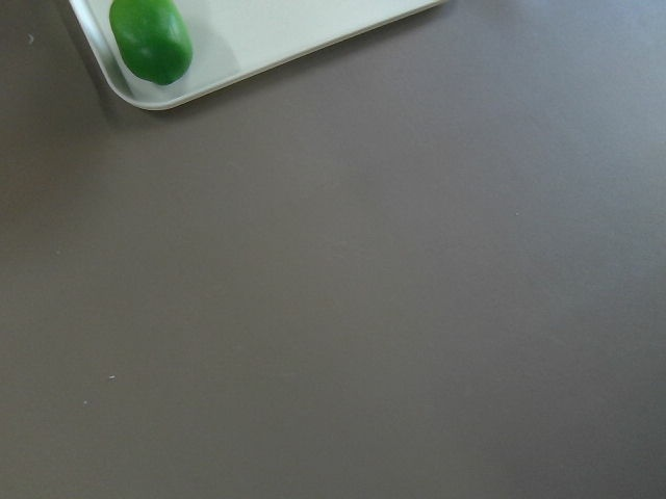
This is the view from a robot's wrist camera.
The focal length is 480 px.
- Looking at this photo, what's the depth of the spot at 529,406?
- about 35 cm
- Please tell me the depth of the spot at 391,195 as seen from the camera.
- about 36 cm
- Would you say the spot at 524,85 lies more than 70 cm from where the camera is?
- no
